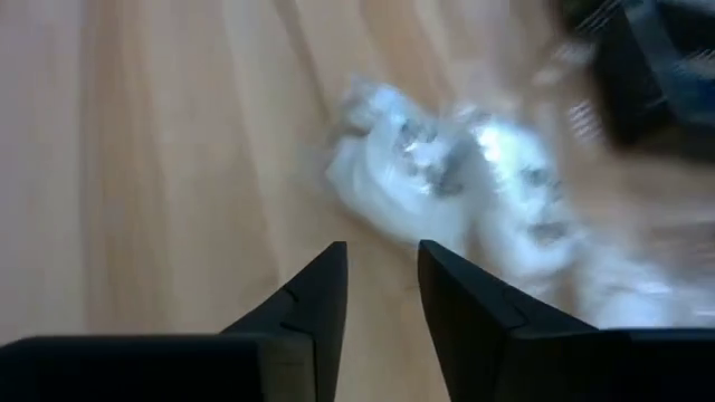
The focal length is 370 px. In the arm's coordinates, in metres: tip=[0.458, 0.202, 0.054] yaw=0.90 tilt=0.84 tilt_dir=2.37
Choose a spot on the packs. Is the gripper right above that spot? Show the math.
Packs: pixel (448, 178)
Spot straight below the gripper: (364, 300)
Offset right in the picture ≈ 0.036 m
Offset up in the picture ≈ 0.050 m
Picture right, in the arm's axes = (cos(yaw), sin(yaw)) = (cos(0.90), sin(0.90)) = (0.622, 0.783)
Picture up, in the arm's axes = (-sin(yaw), cos(yaw)) = (-0.783, 0.622)
Move = offset right * picture right + offset up * picture up = 0.036 * (0.622, 0.783) + 0.050 * (-0.783, 0.622) = (-0.017, 0.059) m
Target = tip + move = (0.458, 0.202) + (-0.017, 0.059) = (0.441, 0.261) m
Distance to move = sqrt((-0.017)^2 + 0.059^2) = 0.061 m
Lined up (within 0.02 m)? 0.061 >= 0.02, so no
